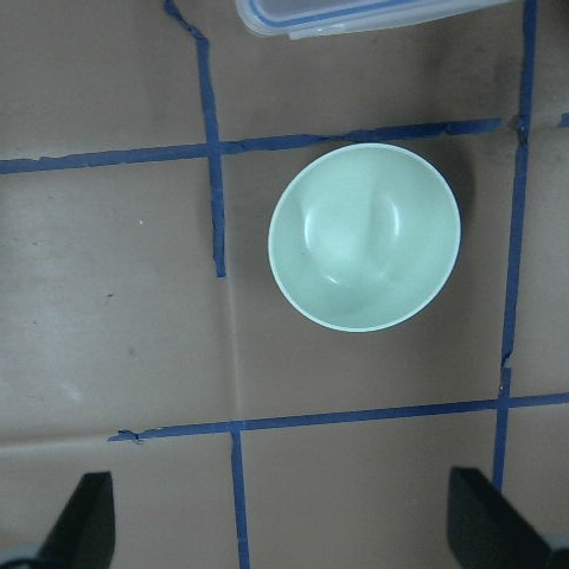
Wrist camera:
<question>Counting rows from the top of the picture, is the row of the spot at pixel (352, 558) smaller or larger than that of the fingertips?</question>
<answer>The row number is larger for the spot at pixel (352, 558).</answer>
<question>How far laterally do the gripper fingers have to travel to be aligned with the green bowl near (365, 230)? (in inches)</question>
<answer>Looks like 3.4 in to the right.</answer>
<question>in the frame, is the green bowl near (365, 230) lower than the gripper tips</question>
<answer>No.</answer>
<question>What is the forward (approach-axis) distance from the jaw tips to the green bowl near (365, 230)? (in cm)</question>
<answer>28.1 cm forward.</answer>
